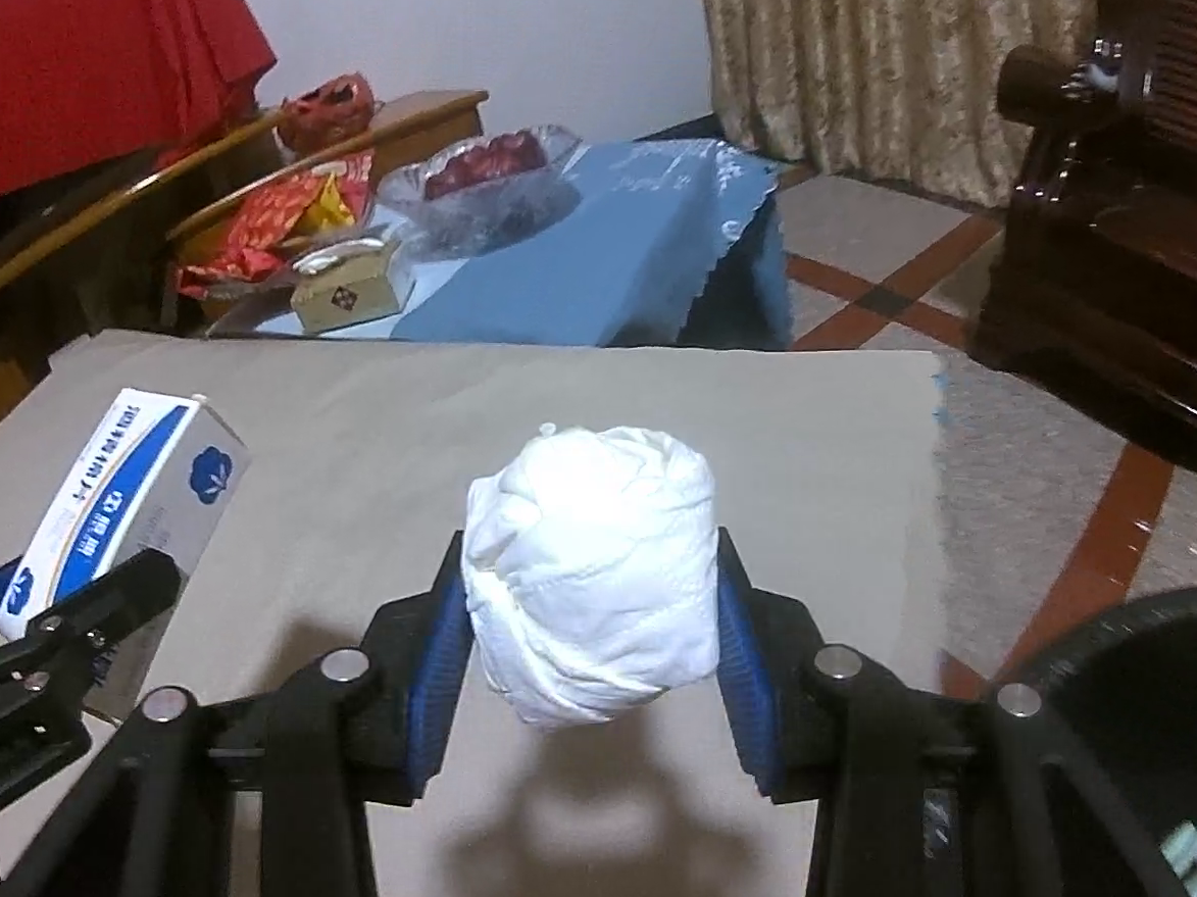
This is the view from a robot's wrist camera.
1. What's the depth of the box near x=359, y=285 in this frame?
60.3 centimeters, roughly.
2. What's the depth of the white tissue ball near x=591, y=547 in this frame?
9.5 centimeters, roughly.
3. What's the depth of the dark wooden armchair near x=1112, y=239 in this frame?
75.0 centimeters, roughly.
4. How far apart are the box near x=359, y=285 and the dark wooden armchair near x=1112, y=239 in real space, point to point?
About 112.0 centimeters, straight-line.
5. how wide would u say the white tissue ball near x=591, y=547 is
My estimate is 4.2 centimeters.
